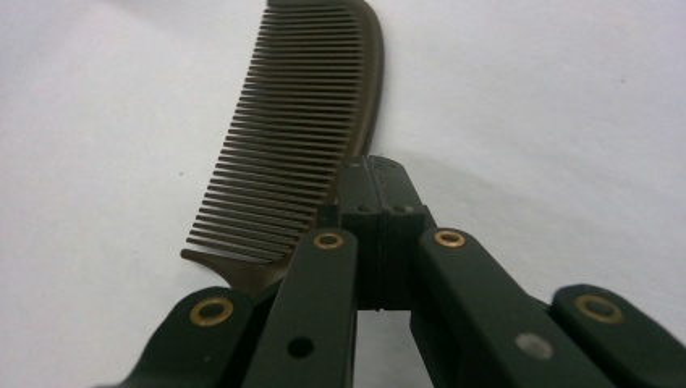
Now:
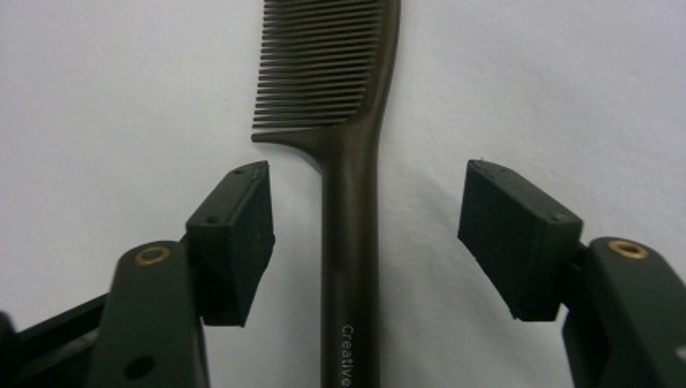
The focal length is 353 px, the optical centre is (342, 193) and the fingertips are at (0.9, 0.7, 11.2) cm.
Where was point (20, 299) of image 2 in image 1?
out of view
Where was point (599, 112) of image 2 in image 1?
[545, 194]
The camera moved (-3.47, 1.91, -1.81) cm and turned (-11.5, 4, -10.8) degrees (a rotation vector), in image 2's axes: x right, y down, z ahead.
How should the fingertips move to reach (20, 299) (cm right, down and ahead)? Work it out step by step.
In image 1: out of view, so can't triangulate
Depth by eye ≈ 13.4 cm
Right of the camera = (x − centre x) × depth / focal length = (20 − 342) × 13.4 / 353 = -12.2 cm
Down from the camera = (y − centre y) × depth / focal length = (299 − 193) × 13.4 / 353 = 4.0 cm
Offset = (right, down, depth) − fingertips = (-12.2, 4.0, 13.4) − (0.9, 0.7, 11.2) = (-13.1, 3.3, 2.2) cm
Would the fingertips close on that exact spot? no
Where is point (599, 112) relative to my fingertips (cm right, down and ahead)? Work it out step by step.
In image 1: (545, 194)
Lens distortion: small
Without the rotation = (545, 194) rotated by (11.5, -4, 10.8) degrees = (518, 159)
Shift in x = 518 − 599 = -81 px
Pixels from centre = 518 − 342 = 176 px
Depth = (focal length × move right − pixels from centre × move ahead) / shift = (353 × (-3.47) − 176 × (-1.81)) / (-81) = (-1224.91 − (-318.56)) / (-81) = -906.35 / (-81) = 11.2 cm
Right of the camera = (x − centre x) × depth / focal length = (599 − 342) × 11.2 / 353 = 8.2 cm
Down from the camera = (y − centre y) × depth / focal length = (112 − 193) × 11.2 / 353 = -2.6 cm
Offset = (right, down, depth) − fingertips = (8.2, -2.6, 11.2) − (0.9, 0.7, 11.2) = (7.3, -3.3, 0.0) cm
Would the fingertips close on that exact spot? no
